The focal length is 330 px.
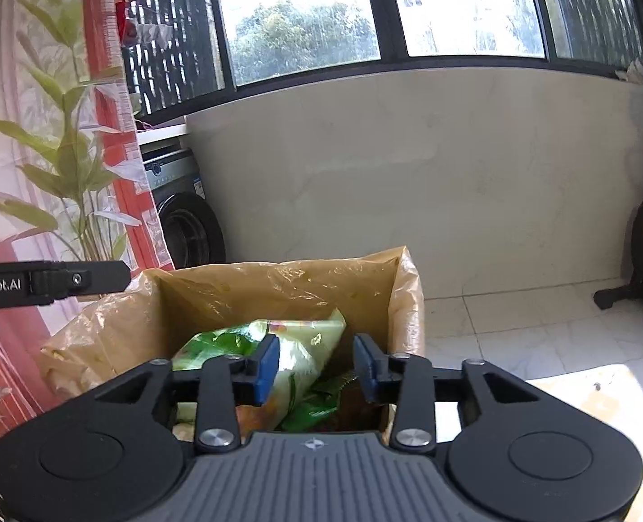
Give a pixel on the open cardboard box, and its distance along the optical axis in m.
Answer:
[406, 303], 0.213 m

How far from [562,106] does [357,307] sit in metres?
1.366

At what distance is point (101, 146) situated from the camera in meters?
0.583

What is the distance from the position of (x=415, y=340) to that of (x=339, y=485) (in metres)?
0.131

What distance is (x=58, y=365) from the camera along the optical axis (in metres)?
0.191

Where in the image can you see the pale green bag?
(303, 349)

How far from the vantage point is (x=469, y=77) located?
1.056 m

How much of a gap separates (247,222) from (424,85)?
94.3cm

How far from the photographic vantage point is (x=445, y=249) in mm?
1369

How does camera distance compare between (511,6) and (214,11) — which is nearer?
(511,6)

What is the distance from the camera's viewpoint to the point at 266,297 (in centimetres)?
32.5

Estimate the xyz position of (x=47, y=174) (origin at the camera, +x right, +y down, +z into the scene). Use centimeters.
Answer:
(-51.8, -16.4, 46.2)

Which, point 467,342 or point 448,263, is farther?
point 448,263

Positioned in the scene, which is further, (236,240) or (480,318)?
(236,240)

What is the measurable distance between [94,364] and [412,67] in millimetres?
1409

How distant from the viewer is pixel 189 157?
1.317 m

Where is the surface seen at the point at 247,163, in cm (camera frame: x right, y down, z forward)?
(-31.1, -41.0, 134.8)

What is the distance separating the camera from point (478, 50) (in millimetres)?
1106

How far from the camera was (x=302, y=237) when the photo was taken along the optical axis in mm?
1445
